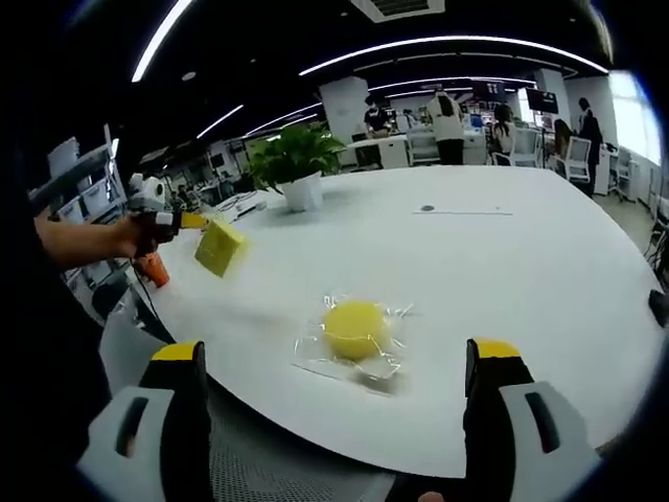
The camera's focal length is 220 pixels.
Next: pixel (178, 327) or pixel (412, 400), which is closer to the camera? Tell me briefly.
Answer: Pixel (412, 400).
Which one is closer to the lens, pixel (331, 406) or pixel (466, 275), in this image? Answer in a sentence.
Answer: The closer one is pixel (331, 406).
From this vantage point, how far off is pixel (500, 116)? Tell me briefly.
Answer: Maybe 173.6 cm.
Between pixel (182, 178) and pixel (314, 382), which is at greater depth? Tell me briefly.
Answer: Probably pixel (182, 178).
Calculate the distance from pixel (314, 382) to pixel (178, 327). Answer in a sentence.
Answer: They're about 36.7 cm apart.
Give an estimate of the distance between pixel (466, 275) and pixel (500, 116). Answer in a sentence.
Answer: The distance is about 276.3 cm.
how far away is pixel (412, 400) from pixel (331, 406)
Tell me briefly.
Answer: Looks like 9.2 cm.
